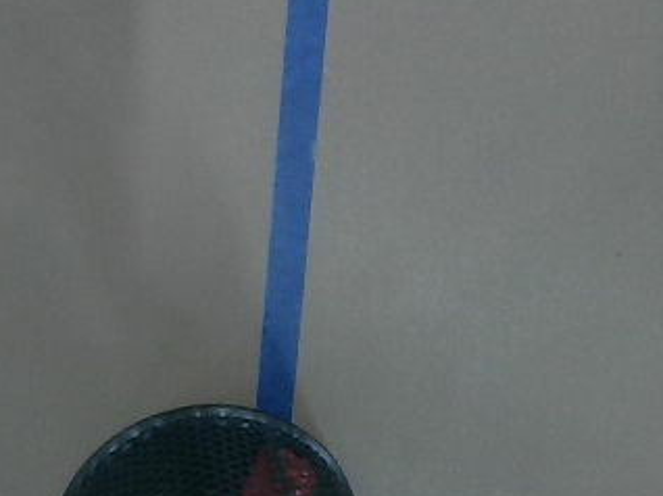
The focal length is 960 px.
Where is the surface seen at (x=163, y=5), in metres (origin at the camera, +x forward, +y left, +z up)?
(0.222, 0.040, 0.058)

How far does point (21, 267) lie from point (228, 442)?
2.63 inches

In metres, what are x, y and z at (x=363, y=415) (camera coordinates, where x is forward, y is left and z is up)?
(0.265, -0.008, -0.044)

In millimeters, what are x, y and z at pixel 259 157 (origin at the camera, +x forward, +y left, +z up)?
(238, 18, 22)

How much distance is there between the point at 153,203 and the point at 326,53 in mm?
57

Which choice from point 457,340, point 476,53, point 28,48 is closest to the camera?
point 28,48

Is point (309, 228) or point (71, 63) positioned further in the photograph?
point (309, 228)

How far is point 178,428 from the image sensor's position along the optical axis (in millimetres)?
245

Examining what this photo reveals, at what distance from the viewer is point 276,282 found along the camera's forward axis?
0.249 metres

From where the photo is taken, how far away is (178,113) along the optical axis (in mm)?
230

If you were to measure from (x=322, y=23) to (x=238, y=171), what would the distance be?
1.64 inches

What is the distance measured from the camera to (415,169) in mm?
248

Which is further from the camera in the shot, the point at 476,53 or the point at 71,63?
the point at 476,53

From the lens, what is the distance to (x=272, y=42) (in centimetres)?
23.0

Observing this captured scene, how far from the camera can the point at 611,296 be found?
0.270 m

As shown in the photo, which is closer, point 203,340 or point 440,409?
point 203,340

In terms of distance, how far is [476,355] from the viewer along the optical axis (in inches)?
10.51

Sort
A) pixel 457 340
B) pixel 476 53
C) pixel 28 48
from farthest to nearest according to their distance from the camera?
1. pixel 457 340
2. pixel 476 53
3. pixel 28 48

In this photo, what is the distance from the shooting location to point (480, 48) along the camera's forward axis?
242 millimetres

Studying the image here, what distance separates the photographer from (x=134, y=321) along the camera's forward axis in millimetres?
244

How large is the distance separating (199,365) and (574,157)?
0.111 meters

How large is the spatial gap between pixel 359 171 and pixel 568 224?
5.8 cm

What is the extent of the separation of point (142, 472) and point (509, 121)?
126 millimetres
